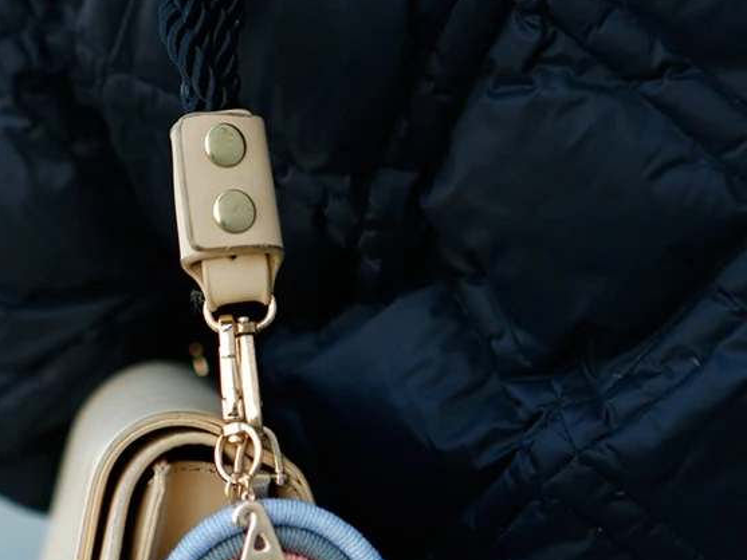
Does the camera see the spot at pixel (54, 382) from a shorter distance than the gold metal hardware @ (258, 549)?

No

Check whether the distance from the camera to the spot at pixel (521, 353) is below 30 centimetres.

No

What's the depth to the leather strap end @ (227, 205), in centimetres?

It's roughly 61.6 centimetres from the lens.

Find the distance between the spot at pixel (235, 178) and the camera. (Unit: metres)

It's about 0.617 metres away.

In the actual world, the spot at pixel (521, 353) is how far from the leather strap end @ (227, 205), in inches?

That's roughly 4.0 inches.

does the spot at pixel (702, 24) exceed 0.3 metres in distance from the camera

Yes

